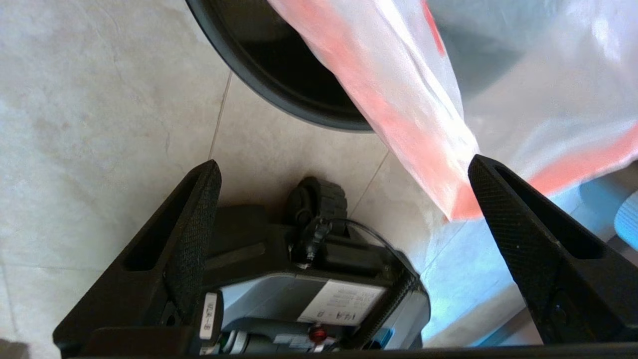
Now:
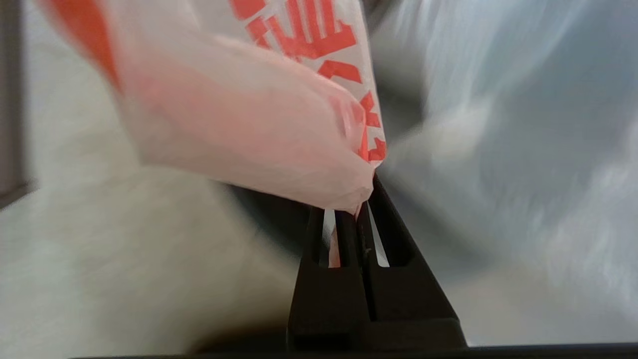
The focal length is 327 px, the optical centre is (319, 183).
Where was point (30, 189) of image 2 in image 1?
out of view
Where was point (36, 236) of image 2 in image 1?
out of view
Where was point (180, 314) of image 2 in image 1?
[145, 187]
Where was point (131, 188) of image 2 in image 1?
[81, 46]
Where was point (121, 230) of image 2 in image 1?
[75, 94]
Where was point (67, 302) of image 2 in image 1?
[23, 168]
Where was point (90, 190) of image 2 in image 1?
[32, 43]
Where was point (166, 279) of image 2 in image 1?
[128, 151]
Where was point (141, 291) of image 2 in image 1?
[103, 162]
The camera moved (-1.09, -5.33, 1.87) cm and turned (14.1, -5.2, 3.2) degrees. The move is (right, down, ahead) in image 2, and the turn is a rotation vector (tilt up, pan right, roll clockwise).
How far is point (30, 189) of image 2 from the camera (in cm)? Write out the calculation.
Match in image 1: out of view, so can't triangulate
Estimated depth ≈ 40.4 cm
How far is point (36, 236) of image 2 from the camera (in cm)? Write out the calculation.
Match in image 1: out of view, so can't triangulate
Estimated depth ≈ 42.1 cm
